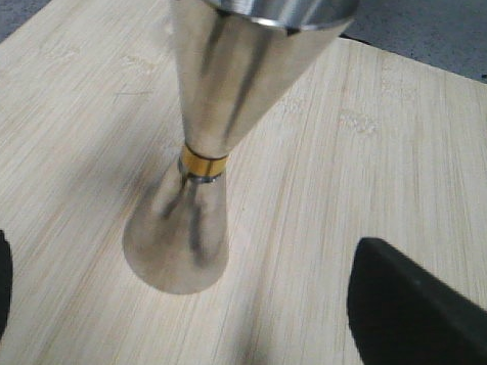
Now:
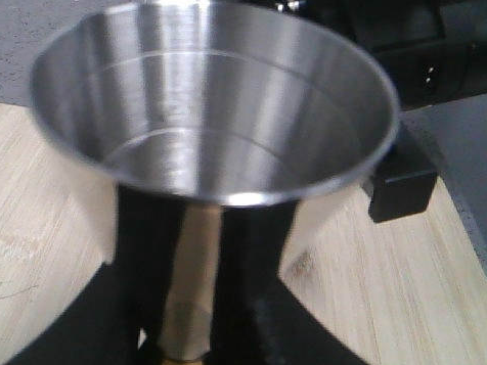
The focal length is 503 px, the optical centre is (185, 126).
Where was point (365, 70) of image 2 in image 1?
moved
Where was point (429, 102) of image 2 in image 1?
moved
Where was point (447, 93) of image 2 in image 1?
moved
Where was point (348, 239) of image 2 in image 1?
[408, 121]
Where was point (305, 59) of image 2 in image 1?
moved
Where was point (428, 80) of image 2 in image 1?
moved
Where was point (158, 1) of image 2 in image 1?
moved
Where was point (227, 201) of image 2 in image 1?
moved
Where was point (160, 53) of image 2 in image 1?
moved
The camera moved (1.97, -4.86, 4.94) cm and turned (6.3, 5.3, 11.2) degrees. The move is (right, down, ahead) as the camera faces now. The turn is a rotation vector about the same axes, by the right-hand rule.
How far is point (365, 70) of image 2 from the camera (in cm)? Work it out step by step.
Same point in image 1: it moved, so can't triangulate
Depth ≈ 9.2 cm
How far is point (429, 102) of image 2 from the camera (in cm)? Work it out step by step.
Same point in image 1: it moved, so can't triangulate
Depth ≈ 21.2 cm
